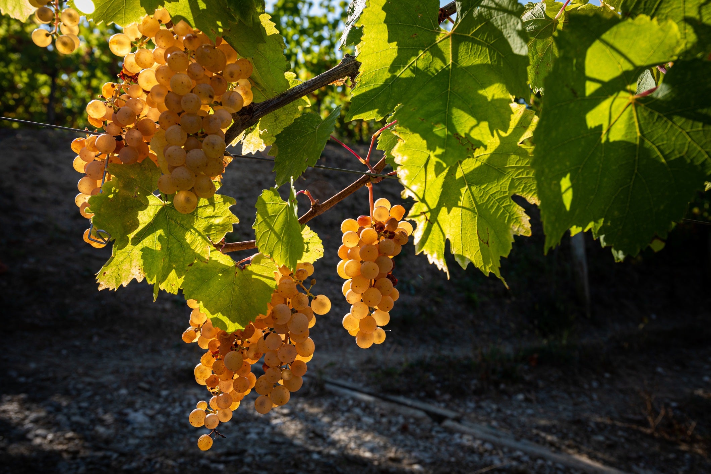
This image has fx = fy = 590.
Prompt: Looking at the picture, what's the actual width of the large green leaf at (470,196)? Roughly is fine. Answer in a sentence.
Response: From the image, the width of the large green leaf at (470,196) is estimated at 12 centimetres.

